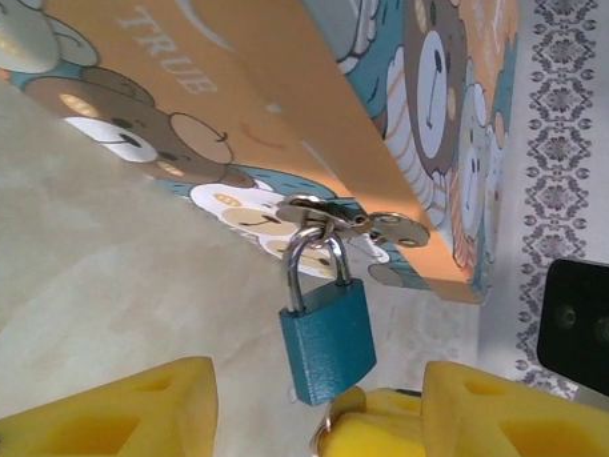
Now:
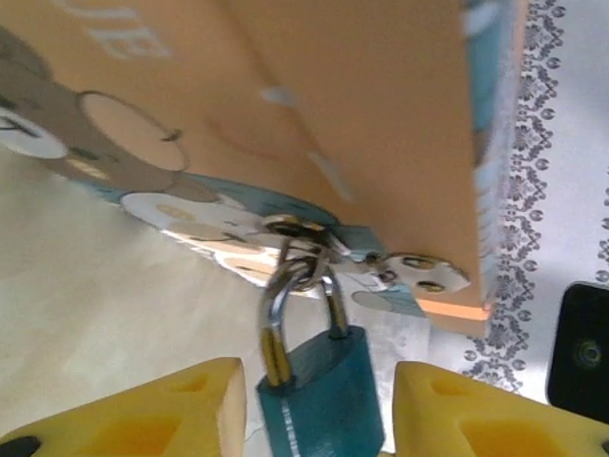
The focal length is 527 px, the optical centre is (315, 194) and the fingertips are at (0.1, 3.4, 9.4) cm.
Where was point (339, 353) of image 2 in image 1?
[340, 294]
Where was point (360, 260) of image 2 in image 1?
[355, 225]
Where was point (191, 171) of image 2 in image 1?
[235, 162]
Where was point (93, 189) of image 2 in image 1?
[172, 185]
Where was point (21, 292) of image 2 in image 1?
[128, 255]
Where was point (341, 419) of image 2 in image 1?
[339, 340]
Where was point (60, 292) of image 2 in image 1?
[152, 258]
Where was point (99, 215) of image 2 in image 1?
[175, 206]
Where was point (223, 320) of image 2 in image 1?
[268, 294]
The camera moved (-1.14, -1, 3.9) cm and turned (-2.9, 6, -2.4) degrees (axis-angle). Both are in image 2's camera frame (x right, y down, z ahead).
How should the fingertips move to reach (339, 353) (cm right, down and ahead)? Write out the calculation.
In image 1: (340, 294)
Lens distortion: small
Corrected for the turn = (340, 294) rotated by (2.9, -6, 2.4) degrees = (281, 266)
Shift in y = 266 - 353 = -87 px
Pixels from centre = 266 - 194 = 72 px
Depth = (focal length * move down - pixels from centre * move ahead) / shift = (527 * (-1) - 72 * 3.9) / (-87) = (-527 - 280.8) / (-87) = -807.8 / (-87) = 9.3 cm
Right of the camera = (x - centre x) * depth / focal length = (339 - 315) * 9.3 / 527 = 0.4 cm
Down from the camera = (y - centre y) * depth / focal length = (353 - 194) * 9.3 / 527 = 2.8 cm
Offset = (right, down, depth) - fingertips = (0.4, 2.8, 9.3) - (0.1, 3.4, 9.4) = (0.3, -0.6, -0.1) cm
Is that point where the fingertips would close? yes
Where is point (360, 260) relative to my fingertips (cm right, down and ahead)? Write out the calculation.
In image 1: (355, 225)
Lens distortion: small
Corrected for the turn = (355, 225) rotated by (2.9, -6, 2.4) degrees = (299, 199)
Shift in x = 299 - 360 = -61 px
Pixels from centre = 299 - 315 = -16 px
Depth = (focal length * move right - pixels from centre * move ahead) / shift = (527 * (-1.14) - (-16) * 3.9) / (-61) = (-600.78 - (-62.4)) / (-61) = -538.38 / (-61) = 8.8 cm
Right of the camera = (x - centre x) * depth / focal length = (360 - 315) * 8.8 / 527 = 0.8 cm
Down from the camera = (y - centre y) * depth / focal length = (260 - 194) * 8.8 / 527 = 1.1 cm
Offset = (right, down, depth) - fingertips = (0.8, 1.1, 8.8) - (0.1, 3.4, 9.4) = (0.7, -2.3, -0.6) cm
Is that point where the fingertips would close? no
